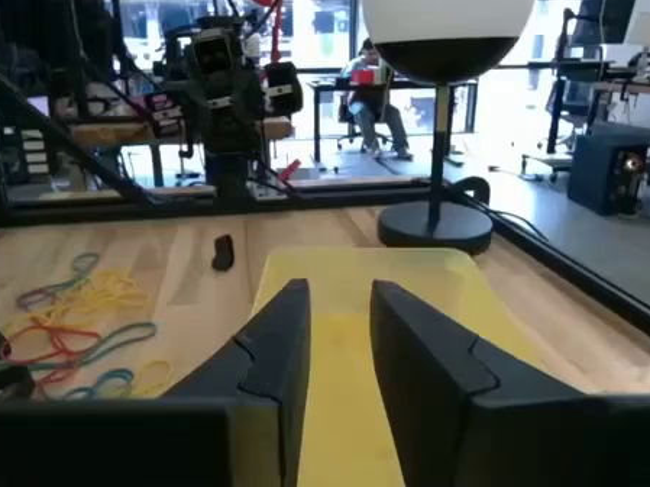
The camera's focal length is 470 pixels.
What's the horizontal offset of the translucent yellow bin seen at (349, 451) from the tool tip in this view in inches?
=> right by 0.8
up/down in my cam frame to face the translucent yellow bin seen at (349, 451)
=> down
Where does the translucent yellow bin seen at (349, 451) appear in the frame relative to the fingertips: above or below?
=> below
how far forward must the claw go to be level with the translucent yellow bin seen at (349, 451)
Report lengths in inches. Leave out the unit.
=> 5.4
